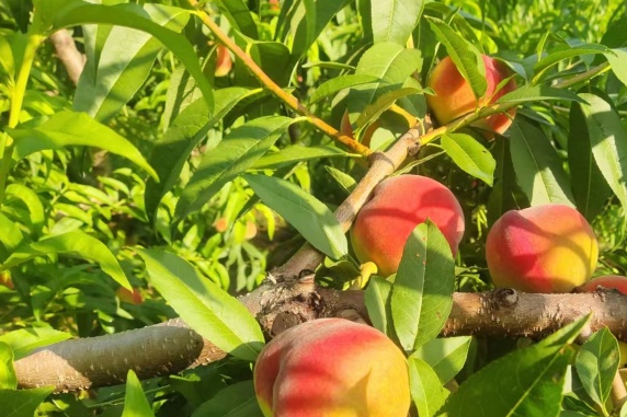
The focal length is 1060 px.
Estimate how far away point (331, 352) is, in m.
0.521
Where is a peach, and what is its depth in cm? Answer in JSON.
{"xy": [332, 390], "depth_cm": 51.6}
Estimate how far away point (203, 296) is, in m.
0.569
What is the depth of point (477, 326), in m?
0.615
